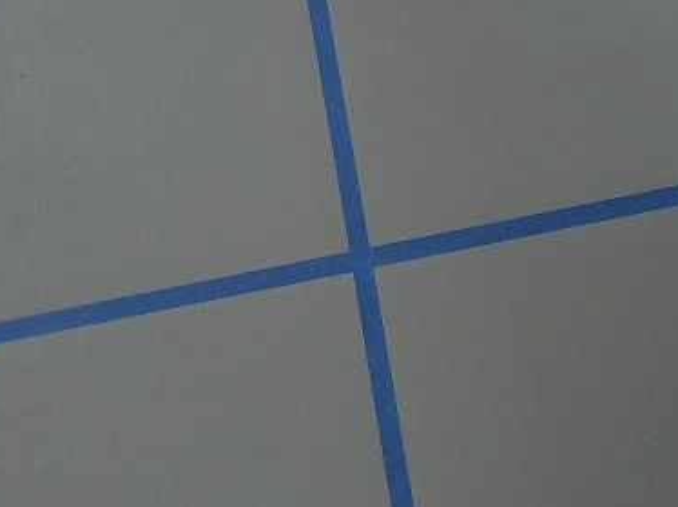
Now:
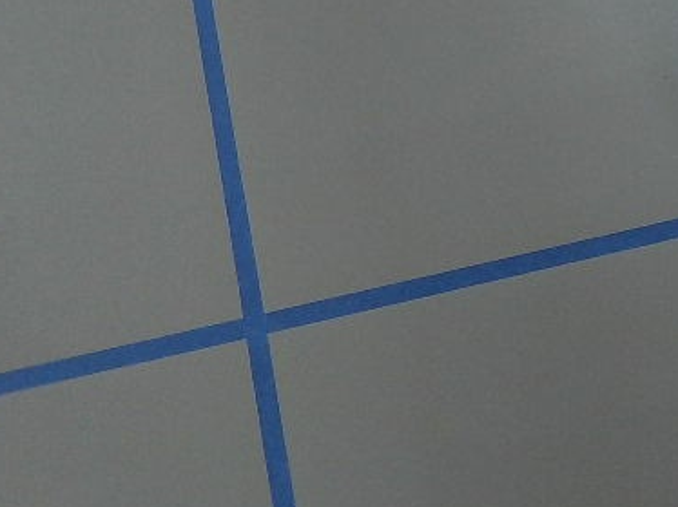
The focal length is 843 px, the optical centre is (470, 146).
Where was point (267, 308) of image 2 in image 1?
[373, 243]
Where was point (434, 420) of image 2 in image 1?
[541, 360]
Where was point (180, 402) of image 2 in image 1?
[288, 333]
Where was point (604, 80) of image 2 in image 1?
out of view
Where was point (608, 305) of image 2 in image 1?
out of view
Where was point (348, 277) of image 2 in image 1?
[455, 214]
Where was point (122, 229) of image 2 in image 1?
[229, 160]
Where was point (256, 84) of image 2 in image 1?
[360, 16]
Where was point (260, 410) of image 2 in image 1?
[367, 343]
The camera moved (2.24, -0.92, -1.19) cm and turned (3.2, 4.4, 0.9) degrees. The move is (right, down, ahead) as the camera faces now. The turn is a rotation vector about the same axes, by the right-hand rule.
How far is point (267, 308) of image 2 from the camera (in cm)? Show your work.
Same point in image 1: (373, 243)
Lens distortion: small
Corrected for the turn = (373, 243) rotated by (-3.2, -4.4, -0.9) degrees = (308, 295)
Parallax in x = 308 − 267 = 41 px
Pixels from centre = 308 − 470 = -162 px
Depth = (focal length × move right − pixels from centre × move ahead) / parallax = (843 × 2.24 − (-162) × (-1.19)) / 41 = (1888.32 − 192.78) / 41 = 1695.54 / 41 = 41.4 cm
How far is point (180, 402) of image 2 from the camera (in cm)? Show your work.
Same point in image 1: (288, 333)
Lens distortion: small
Corrected for the turn = (288, 333) rotated by (-3.2, -4.4, -0.9) degrees = (219, 391)
Parallax in x = 219 − 180 = 39 px
Pixels from centre = 219 − 470 = -251 px
Depth = (focal length × move right − pixels from centre × move ahead) / parallax = (843 × 2.24 − (-251) × (-1.19)) / 39 = (1888.32 − 298.69) / 39 = 1589.63 / 39 = 40.8 cm
